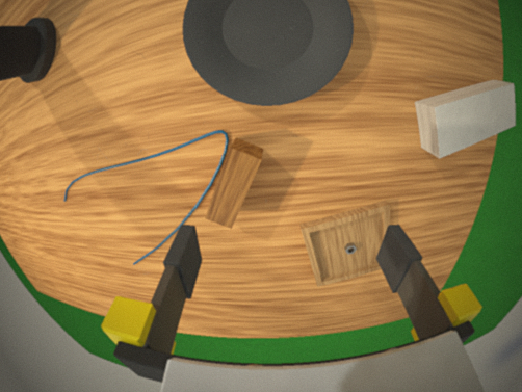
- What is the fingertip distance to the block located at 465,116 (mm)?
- about 211 mm
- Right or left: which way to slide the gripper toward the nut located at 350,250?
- right
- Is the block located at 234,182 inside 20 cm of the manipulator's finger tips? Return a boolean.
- true
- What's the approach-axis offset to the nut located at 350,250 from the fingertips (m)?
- about 0.120 m
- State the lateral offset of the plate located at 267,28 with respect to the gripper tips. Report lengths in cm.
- left 1.2 cm
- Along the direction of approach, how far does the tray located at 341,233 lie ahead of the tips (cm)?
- about 12.4 cm
